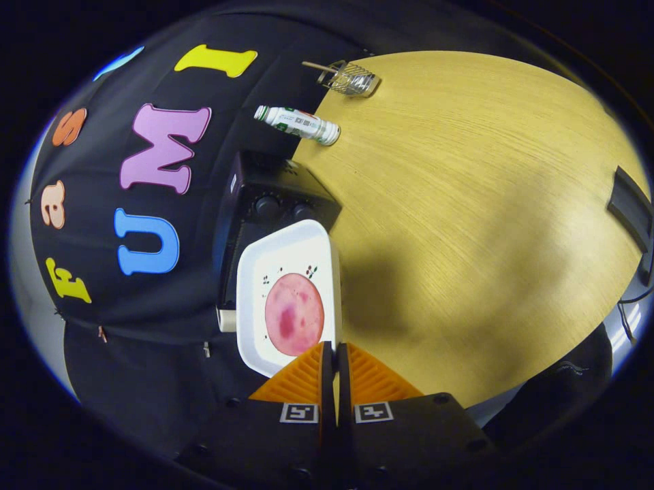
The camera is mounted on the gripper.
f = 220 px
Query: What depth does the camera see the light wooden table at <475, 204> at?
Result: 203 millimetres.
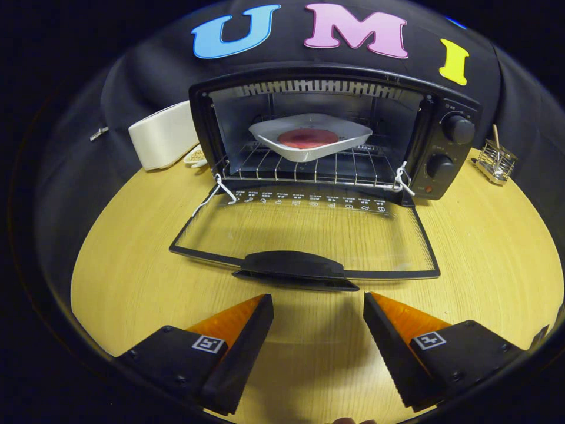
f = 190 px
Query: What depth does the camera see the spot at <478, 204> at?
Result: 219 millimetres.
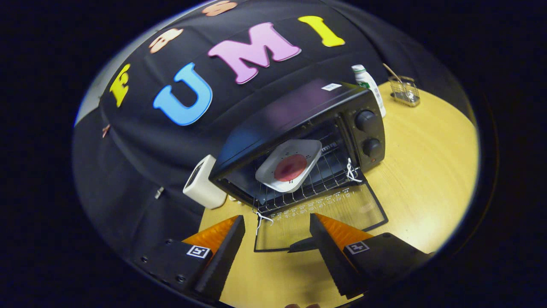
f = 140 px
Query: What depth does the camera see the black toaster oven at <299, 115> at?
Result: 204 millimetres.
